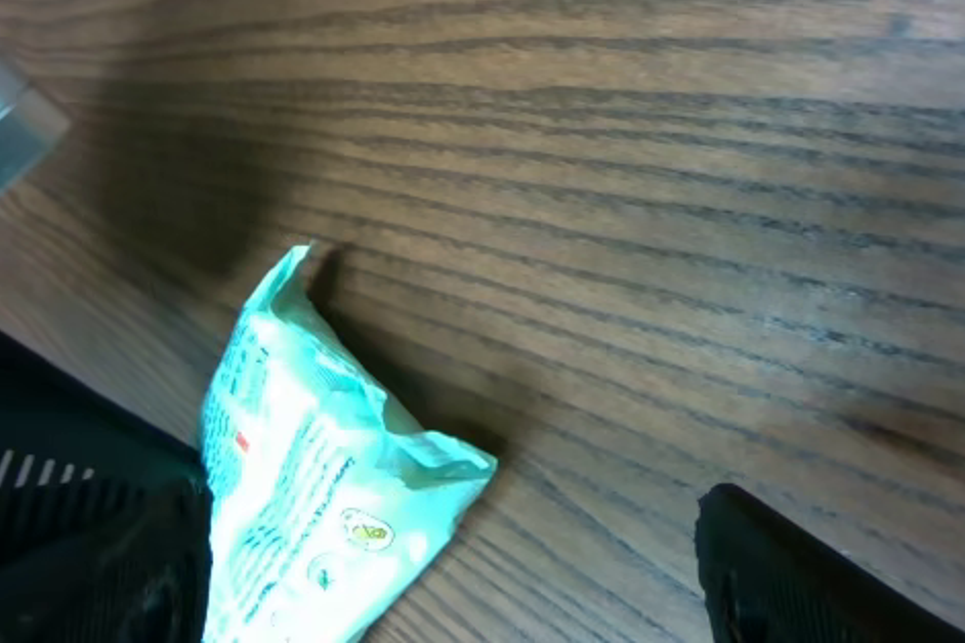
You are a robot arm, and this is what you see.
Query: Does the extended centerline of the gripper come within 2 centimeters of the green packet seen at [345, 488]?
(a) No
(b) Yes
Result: (a)
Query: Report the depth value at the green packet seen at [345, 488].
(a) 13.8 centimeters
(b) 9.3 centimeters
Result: (a)
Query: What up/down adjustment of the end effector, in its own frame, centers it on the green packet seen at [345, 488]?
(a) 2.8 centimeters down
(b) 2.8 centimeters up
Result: (a)
